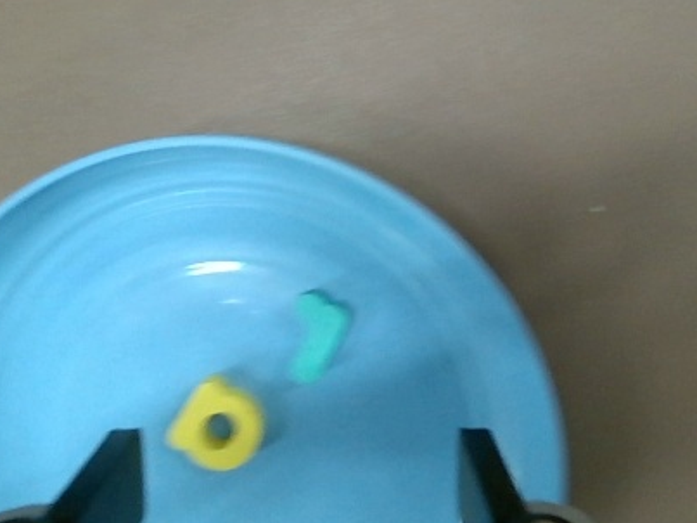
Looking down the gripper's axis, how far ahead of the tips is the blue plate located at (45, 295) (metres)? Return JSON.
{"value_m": 0.044}
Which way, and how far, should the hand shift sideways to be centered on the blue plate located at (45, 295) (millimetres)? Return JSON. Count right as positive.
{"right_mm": -81}
